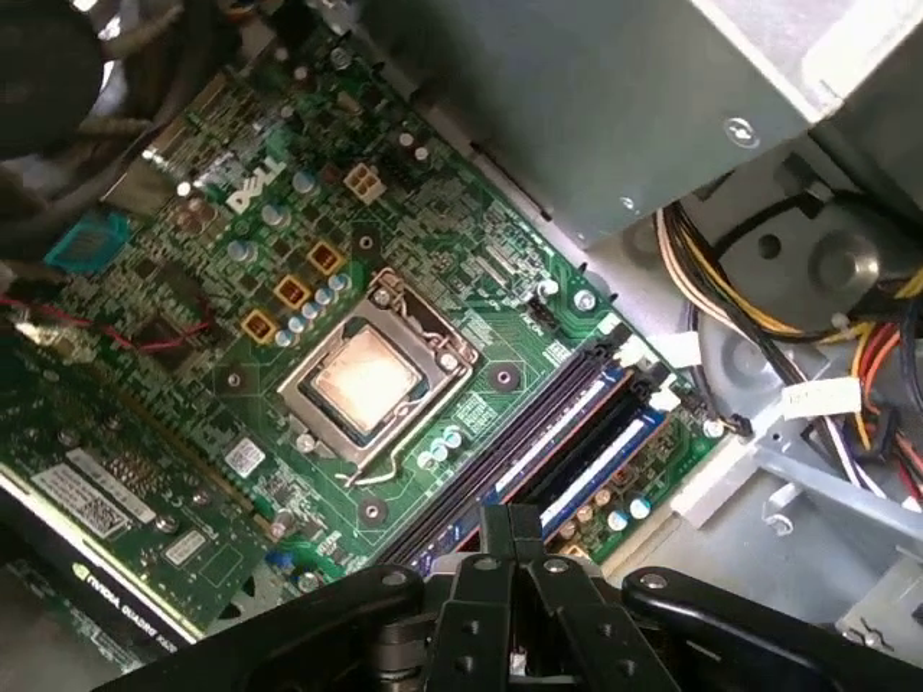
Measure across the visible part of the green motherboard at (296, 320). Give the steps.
Actual span ≈ 17.4 cm
Edges: (90, 531), (460, 155)
Span in the image = √((460 − 90)² + (531 − 155)²) = 528 px
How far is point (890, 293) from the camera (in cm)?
20.0
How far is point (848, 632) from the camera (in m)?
0.187
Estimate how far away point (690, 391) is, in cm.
22.2
